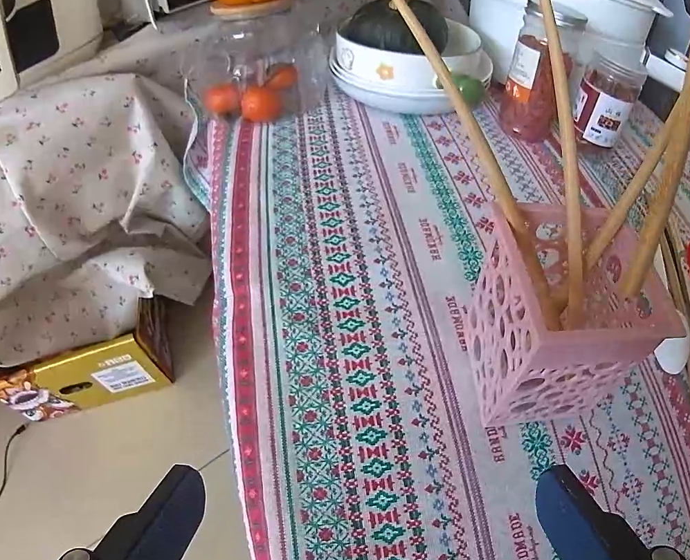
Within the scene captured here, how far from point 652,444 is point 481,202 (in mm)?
225

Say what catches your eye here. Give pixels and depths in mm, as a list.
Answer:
- patterned tablecloth (358, 369): 244 mm
- pink perforated holder (566, 341): 139 mm

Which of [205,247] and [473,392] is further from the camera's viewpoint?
[205,247]

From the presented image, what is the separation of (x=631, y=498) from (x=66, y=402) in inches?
26.65

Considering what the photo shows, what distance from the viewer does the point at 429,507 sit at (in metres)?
0.190

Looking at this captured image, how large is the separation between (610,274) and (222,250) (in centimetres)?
25.5

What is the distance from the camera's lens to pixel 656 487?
0.183 metres

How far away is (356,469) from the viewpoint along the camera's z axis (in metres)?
0.205

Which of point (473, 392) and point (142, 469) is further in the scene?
point (142, 469)

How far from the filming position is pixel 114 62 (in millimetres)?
383

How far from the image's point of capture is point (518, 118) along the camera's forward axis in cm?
38.3

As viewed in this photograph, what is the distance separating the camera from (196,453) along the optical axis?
513 mm

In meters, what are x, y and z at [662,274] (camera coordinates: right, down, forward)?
(0.263, -0.016, 0.284)

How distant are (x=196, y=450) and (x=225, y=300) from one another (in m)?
0.338

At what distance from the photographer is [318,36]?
0.411m

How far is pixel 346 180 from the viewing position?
0.349 meters

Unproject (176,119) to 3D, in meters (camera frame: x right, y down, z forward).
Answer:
(-0.203, -0.200, 0.461)

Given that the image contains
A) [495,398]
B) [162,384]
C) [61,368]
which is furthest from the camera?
[162,384]
